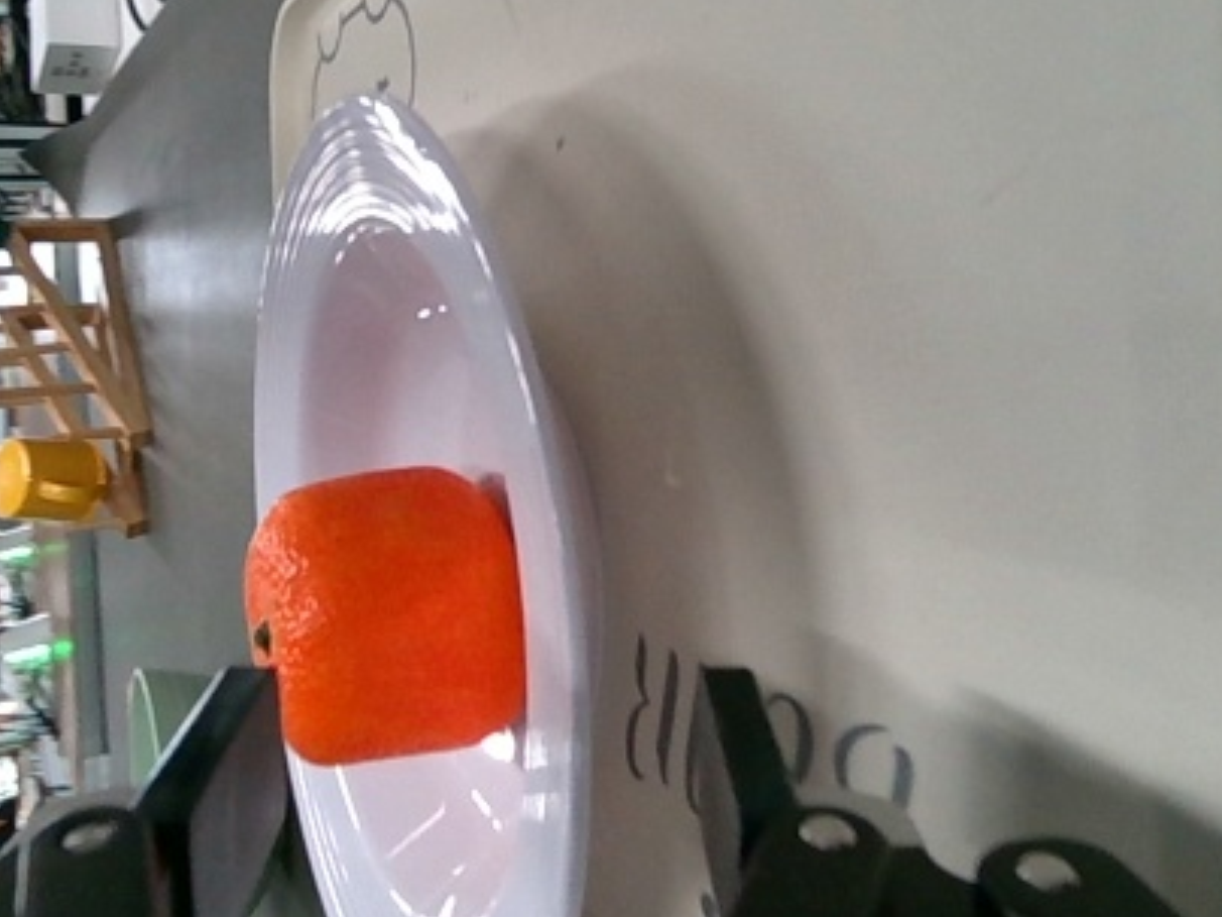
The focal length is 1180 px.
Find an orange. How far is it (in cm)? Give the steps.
Position in the image: (385, 612)
Edges: (366, 472), (406, 754)
Size in the image = sqrt((406 - 366)^2 + (754 - 472)^2) = 285 px
True size ≈ 6.1 cm
Distance from the camera = focal length * true size / size in the image = 1180 * 6.1 / 285 = 25.3 cm
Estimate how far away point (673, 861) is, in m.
0.218
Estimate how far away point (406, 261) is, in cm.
28.4
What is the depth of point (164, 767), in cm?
13.1
